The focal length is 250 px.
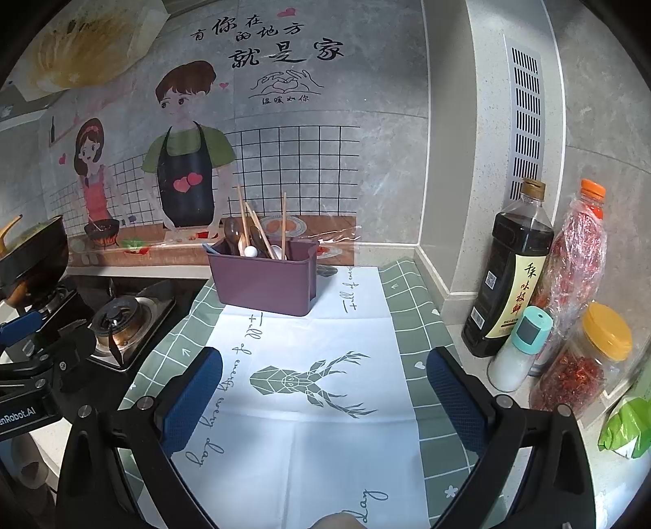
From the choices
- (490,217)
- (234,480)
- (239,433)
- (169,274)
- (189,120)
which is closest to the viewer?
(234,480)

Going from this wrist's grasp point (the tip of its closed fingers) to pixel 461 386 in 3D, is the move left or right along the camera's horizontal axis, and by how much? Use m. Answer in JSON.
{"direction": "right", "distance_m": 0.048}

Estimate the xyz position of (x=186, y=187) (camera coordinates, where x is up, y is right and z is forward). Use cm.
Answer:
(20.9, -32.2, 49.8)

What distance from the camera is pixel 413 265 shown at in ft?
1.693

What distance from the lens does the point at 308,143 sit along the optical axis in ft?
1.473

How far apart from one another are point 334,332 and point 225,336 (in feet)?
0.574

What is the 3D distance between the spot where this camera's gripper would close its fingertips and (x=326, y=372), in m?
0.210

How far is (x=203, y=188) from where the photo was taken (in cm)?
49.9

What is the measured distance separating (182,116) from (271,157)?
0.243 meters

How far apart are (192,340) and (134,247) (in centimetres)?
45.6

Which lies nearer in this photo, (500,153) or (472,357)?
(500,153)

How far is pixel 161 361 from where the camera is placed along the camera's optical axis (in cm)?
29.8

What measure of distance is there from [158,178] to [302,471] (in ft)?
2.133

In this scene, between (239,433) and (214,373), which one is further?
(239,433)

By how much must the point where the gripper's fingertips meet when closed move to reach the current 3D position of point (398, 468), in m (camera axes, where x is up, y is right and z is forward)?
(-0.161, 0.076, 0.064)

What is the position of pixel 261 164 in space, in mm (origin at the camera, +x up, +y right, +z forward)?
(233, -131, 473)

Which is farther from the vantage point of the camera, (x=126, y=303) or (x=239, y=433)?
(x=126, y=303)

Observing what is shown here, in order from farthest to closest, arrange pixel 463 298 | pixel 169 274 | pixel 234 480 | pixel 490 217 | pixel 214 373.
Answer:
pixel 169 274 → pixel 463 298 → pixel 490 217 → pixel 234 480 → pixel 214 373

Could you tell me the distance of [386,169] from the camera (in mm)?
468

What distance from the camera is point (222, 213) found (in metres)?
0.530

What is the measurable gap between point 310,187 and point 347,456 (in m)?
0.471

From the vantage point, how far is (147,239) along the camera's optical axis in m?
0.567

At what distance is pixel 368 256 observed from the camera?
0.553 meters

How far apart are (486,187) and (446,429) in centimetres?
32.2

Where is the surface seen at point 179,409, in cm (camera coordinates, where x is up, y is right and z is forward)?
(-4.4, -4.8, 6.4)

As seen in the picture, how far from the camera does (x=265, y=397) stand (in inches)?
11.03

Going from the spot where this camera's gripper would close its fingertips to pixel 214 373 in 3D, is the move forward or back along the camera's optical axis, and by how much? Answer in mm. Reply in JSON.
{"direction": "back", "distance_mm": 36}
